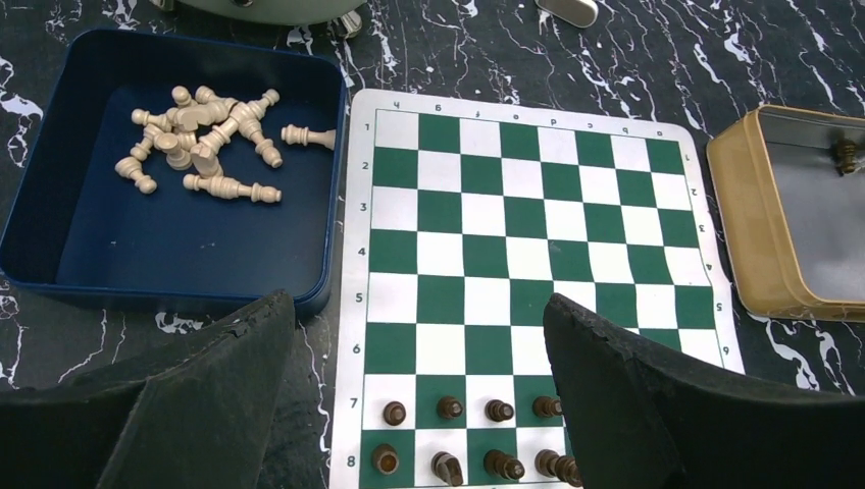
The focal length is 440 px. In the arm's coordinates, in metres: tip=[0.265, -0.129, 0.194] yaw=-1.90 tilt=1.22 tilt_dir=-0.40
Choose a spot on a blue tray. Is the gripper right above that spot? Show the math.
Blue tray: pixel (337, 154)
Going straight down, the gripper lands at: (373, 355)
Gap right in the picture ≈ -0.035 m
Gap up in the picture ≈ 0.127 m
Picture right, in the arm's axes = (cos(yaw), sin(yaw)) = (cos(-1.90), sin(-1.90)) = (-0.323, -0.946)
Picture up, in the arm's axes = (-sin(yaw), cos(yaw)) = (0.946, -0.323)
Move = gap right · picture right + gap up · picture up = -0.035 · (-0.323, -0.946) + 0.127 · (0.946, -0.323) = (0.131, -0.008) m
Target = tip + move = (0.265, -0.129) + (0.131, -0.008) = (0.396, -0.137) m
Length of the move = √(0.131² + (-0.008)²) = 0.131 m
Lined up (within 0.02 m)? 0.131 ≥ 0.02, so no
